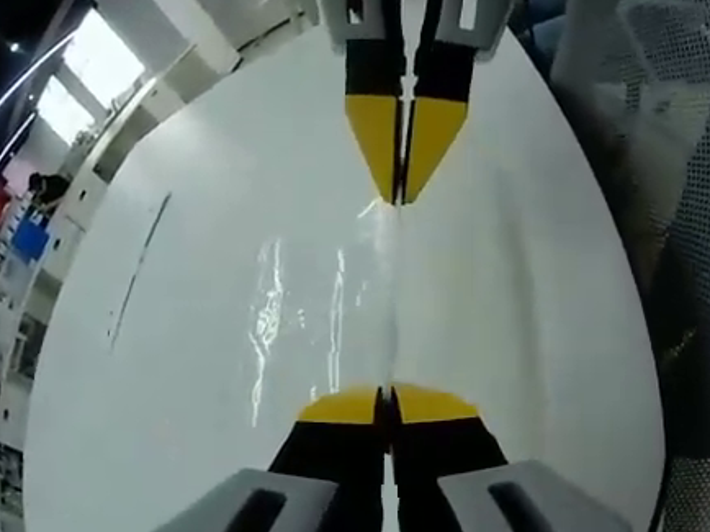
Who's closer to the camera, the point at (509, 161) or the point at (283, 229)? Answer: the point at (509, 161)
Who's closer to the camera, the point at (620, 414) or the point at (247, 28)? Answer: the point at (620, 414)
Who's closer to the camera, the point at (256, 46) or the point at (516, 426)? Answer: the point at (516, 426)
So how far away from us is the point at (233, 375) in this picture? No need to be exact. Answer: 272 millimetres
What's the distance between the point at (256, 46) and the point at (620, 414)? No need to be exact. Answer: 4953 millimetres
